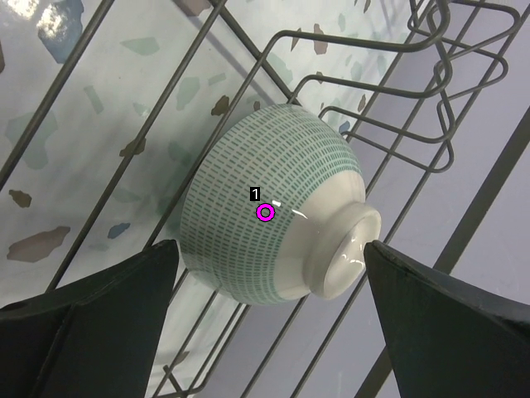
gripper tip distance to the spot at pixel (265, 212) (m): 0.021
